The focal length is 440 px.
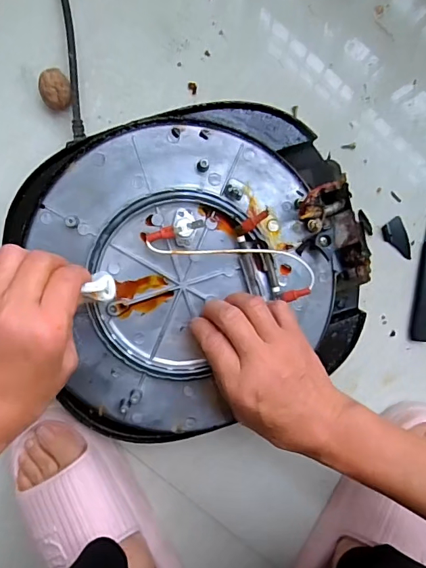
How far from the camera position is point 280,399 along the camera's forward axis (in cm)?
31.5

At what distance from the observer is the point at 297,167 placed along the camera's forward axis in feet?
1.32

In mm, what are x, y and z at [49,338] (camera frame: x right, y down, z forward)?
(-97, 32, 263)

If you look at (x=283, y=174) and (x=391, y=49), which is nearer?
(x=283, y=174)

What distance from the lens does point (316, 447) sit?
0.32 metres

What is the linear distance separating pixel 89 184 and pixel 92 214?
0.02 metres

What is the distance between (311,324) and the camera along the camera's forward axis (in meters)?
0.39

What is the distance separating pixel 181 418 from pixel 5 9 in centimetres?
40.9

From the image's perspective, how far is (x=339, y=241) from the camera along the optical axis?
0.40m

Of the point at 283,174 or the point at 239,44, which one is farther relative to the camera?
the point at 239,44

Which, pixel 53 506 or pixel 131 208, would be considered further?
pixel 53 506

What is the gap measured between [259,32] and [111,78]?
14.8 cm

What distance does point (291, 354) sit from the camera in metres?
0.32

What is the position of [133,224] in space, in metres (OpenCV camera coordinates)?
(-0.065, -0.049, 0.362)

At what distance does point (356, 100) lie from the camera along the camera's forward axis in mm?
426

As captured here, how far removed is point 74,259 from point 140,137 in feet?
0.37

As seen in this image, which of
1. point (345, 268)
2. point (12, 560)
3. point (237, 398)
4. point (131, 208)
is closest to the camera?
point (237, 398)

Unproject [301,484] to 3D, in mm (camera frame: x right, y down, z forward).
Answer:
(99, 225, 493)

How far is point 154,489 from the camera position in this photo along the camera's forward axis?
1.621ft

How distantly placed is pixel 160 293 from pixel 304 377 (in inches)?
5.32

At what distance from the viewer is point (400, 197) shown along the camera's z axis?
440 mm

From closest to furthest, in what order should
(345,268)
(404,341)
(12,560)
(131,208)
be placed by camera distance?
(131,208), (345,268), (404,341), (12,560)

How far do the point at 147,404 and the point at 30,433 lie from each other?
155mm
